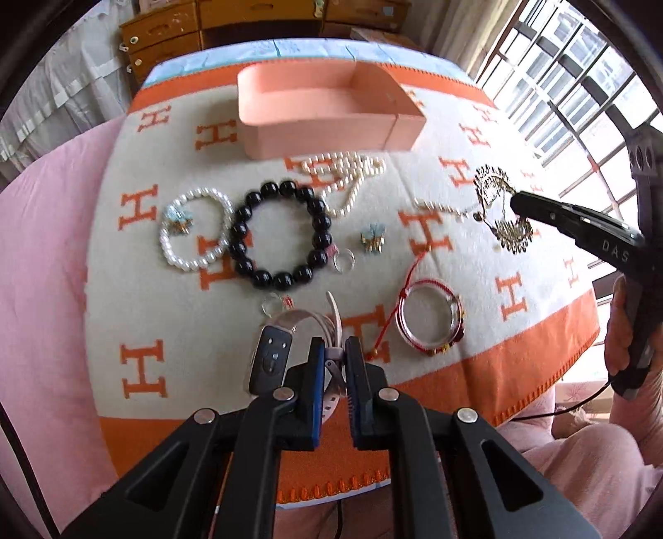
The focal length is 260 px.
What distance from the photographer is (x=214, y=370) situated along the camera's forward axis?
0.167 meters

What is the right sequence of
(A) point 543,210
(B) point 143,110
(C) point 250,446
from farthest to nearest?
(B) point 143,110
(A) point 543,210
(C) point 250,446

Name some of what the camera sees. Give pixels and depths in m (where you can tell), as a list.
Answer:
- blanket [518,373]: 0.201 m
- black bead bracelet [282,236]
- red cord bracelet [431,328]
- smart band [274,361]

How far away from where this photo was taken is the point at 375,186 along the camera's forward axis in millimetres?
231

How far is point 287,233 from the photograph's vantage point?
205 millimetres

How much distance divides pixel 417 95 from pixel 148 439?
1.746ft

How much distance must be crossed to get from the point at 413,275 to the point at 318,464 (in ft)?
0.570

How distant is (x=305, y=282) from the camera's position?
7.50 inches

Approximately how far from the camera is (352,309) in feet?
0.640

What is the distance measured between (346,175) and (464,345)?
0.631 feet

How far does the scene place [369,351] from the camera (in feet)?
0.617

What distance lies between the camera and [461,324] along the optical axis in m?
0.199

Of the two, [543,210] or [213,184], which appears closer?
[543,210]

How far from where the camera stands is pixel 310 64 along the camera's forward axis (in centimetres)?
22.5

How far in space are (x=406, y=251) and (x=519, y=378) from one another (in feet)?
0.614

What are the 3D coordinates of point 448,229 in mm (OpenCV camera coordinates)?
(117, -51, 230)

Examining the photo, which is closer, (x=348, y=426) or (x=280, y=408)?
(x=280, y=408)

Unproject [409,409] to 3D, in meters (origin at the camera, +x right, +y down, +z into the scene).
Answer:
(0.023, 0.038, 0.066)
